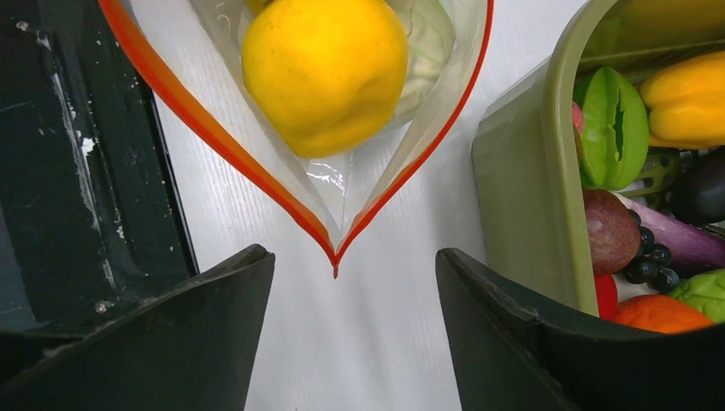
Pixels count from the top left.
which farther pixel x=594, y=18 vs pixel x=334, y=96	pixel x=594, y=18
distance from pixel x=441, y=144 to pixel x=594, y=18	17.3 centimeters
pixel x=450, y=161 camera range	33.6 centimeters
